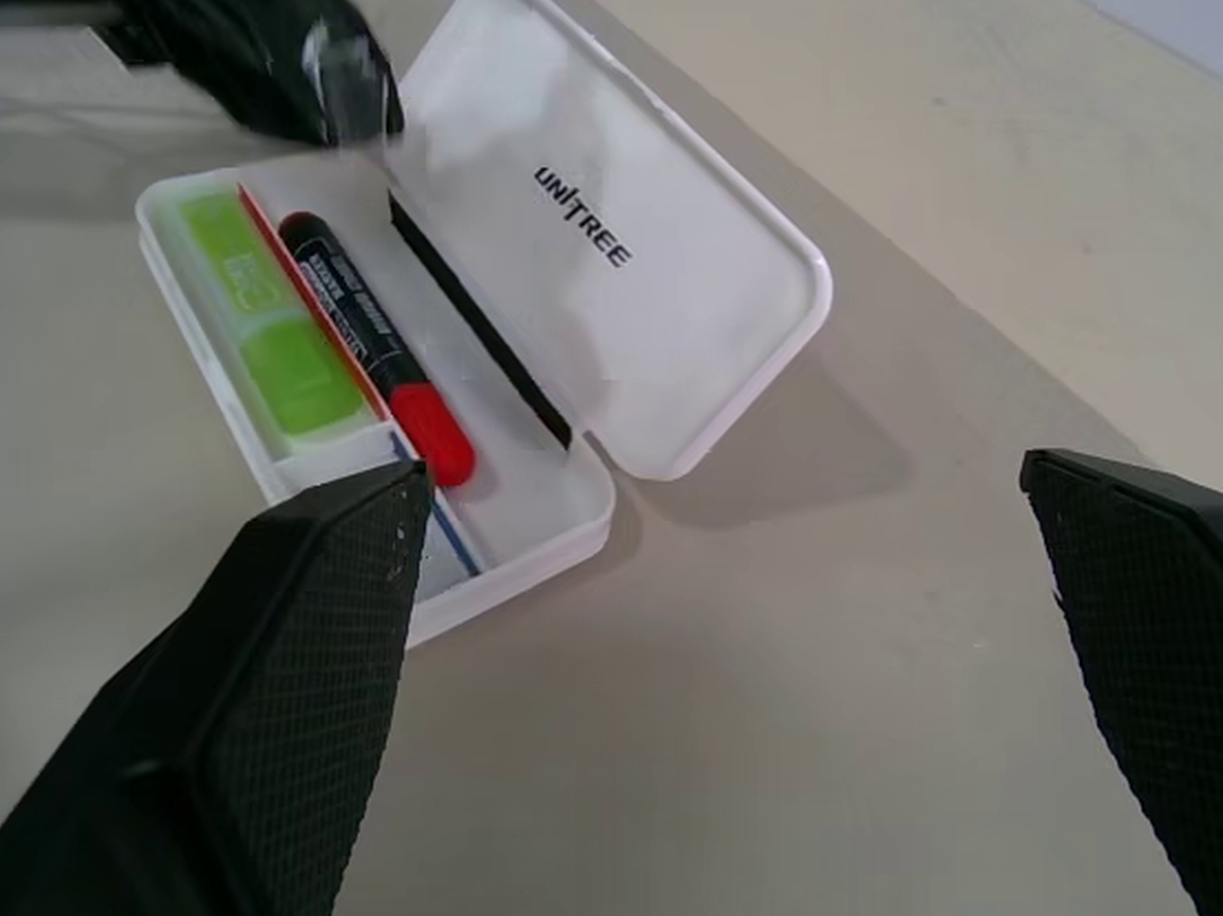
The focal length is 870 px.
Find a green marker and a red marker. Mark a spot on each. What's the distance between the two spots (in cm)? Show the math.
Green marker: at (303, 380), depth ≈ 27.4 cm
Red marker: at (343, 292), depth ≈ 29.1 cm
Offset across the image ≈ 3.1 cm
Depth offset = 29.1 - 27.4 = 1.7 cm
Distance = sqrt(offset across the image^2 + depth offset^2) = sqrt(3.1^2 + 1.7^2) = 3.5 cm
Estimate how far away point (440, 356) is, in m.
0.300
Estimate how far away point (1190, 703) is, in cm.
7.1
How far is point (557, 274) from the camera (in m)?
0.293
